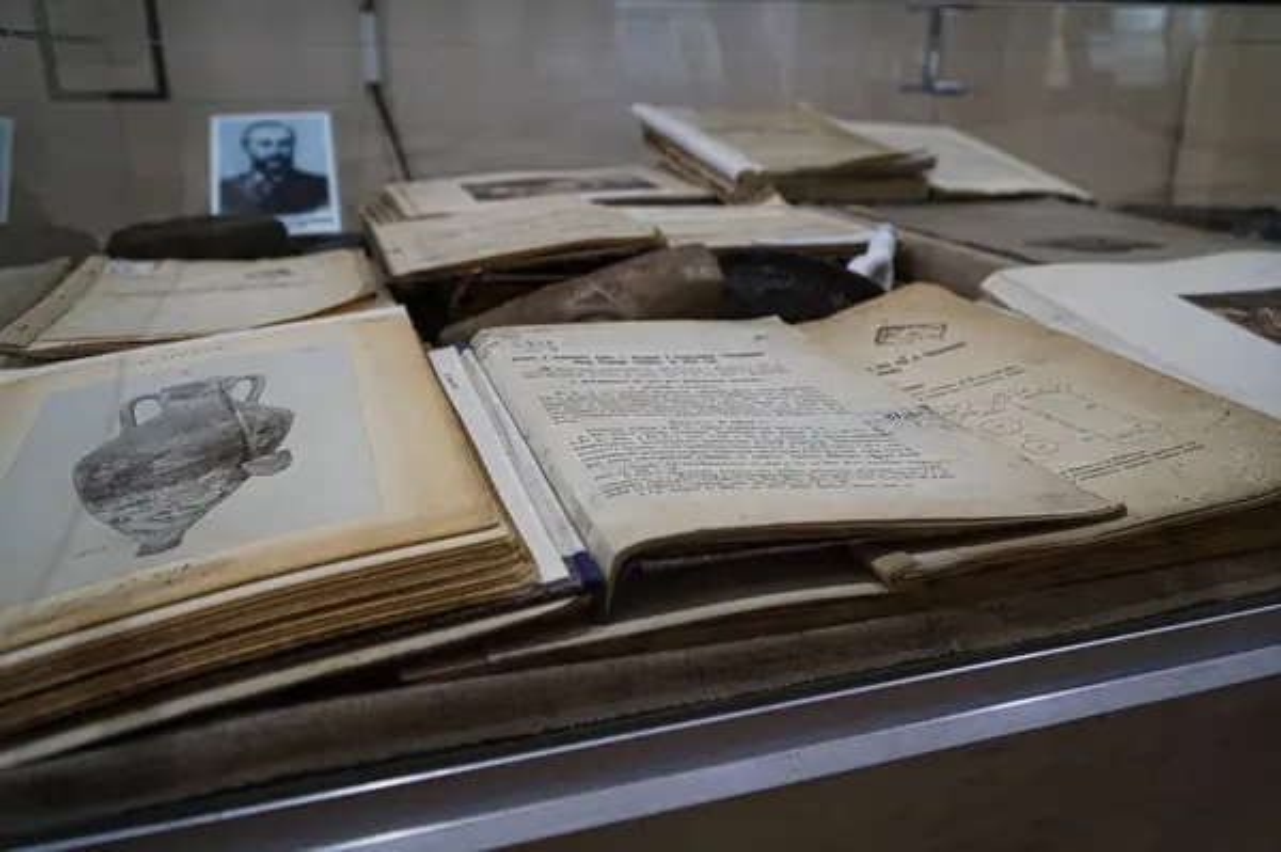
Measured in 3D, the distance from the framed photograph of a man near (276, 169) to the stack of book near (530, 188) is 0.219 meters.
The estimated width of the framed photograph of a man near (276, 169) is 0.109 meters.
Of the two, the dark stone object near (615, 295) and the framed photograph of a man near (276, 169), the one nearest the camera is the dark stone object.
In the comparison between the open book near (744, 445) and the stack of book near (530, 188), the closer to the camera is the open book.
